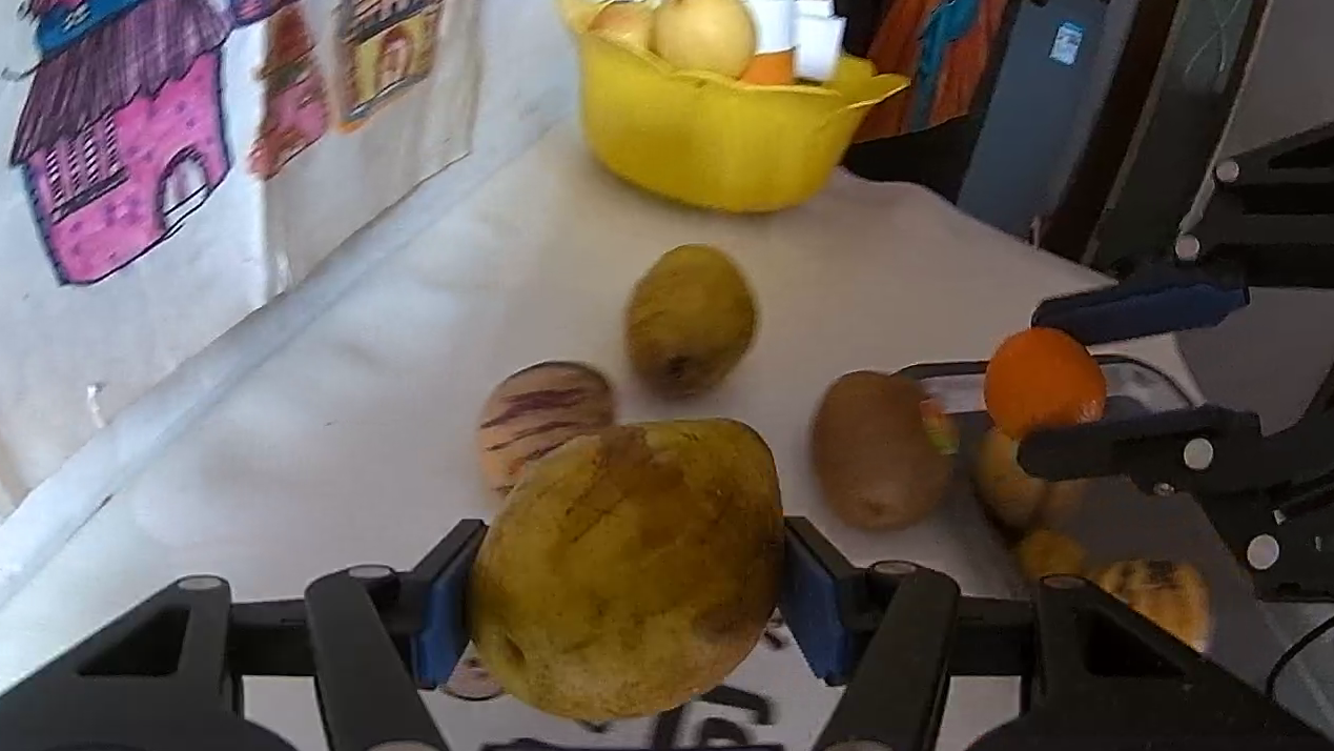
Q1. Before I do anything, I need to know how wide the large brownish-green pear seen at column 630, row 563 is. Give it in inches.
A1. 2 in

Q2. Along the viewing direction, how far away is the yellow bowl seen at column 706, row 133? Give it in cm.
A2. 41 cm

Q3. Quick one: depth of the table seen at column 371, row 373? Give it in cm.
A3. 29 cm

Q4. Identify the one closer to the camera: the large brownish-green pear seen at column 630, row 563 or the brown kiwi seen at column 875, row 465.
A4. The large brownish-green pear

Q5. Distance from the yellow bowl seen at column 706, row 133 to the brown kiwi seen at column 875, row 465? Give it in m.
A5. 0.23 m

